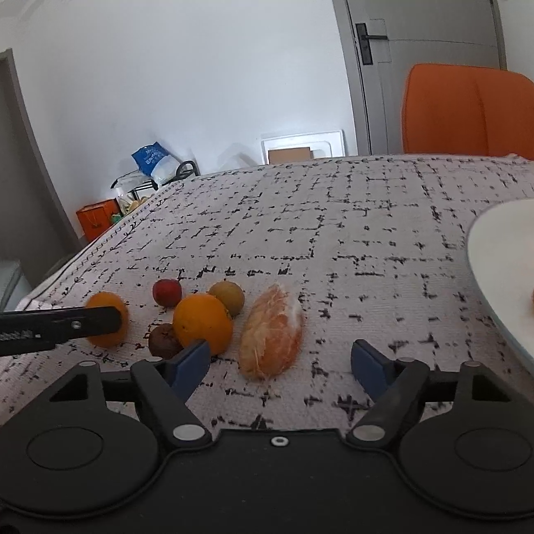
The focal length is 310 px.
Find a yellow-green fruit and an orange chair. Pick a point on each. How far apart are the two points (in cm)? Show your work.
Yellow-green fruit: at (227, 297), depth ~ 20.1 cm
Orange chair: at (485, 111), depth ~ 53.8 cm
Gap across the image ~ 66.1 cm
Depth gap = 53.8 - 20.1 = 33.7 cm
Total distance = sqrt(gap across the image**2 + depth gap**2) = sqrt(66.1**2 + 33.7**2) = 74.2 cm
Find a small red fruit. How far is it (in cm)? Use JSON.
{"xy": [166, 293], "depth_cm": 22.4}
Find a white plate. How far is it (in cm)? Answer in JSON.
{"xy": [518, 255], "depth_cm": 17.4}
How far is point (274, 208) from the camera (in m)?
0.336
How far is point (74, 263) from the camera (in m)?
0.349
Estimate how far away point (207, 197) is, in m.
0.420
